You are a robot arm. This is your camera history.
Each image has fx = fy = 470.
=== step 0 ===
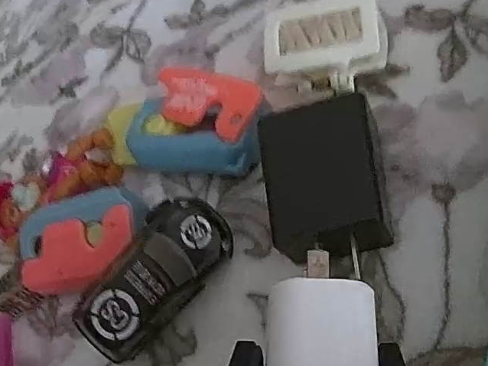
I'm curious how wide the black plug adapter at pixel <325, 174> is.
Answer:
1.6 inches
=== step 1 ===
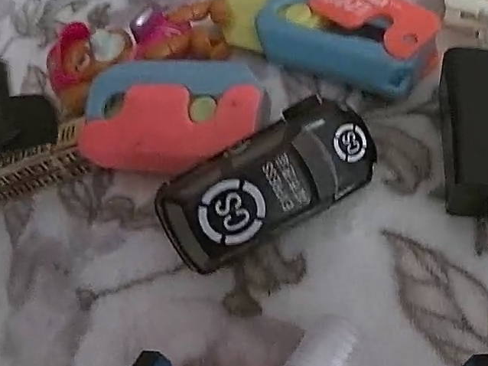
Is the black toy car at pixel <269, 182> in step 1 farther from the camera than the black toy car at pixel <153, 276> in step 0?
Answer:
no
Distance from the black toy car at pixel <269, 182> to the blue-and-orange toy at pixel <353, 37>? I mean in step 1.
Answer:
2.9 inches
